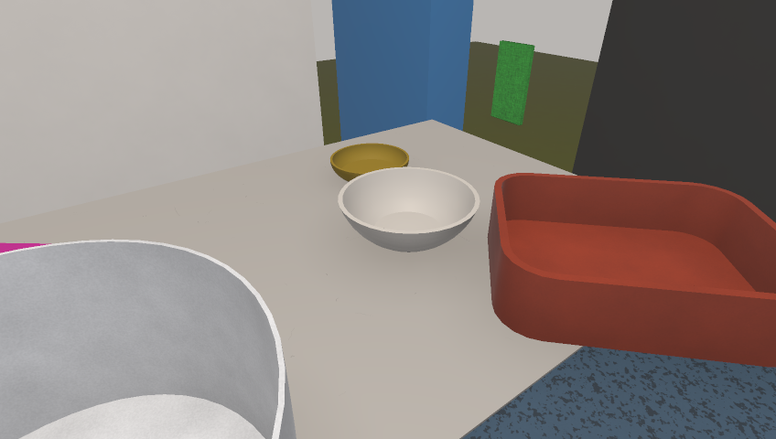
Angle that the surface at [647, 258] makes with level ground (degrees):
0
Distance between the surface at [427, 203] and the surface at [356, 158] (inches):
4.4
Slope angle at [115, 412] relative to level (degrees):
0
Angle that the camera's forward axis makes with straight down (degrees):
59
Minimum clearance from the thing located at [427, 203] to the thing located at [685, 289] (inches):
0.3
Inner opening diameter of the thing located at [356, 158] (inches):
2.6
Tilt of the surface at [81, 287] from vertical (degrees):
2
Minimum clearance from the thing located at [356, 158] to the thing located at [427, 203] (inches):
0.9
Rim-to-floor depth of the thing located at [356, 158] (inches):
0.5
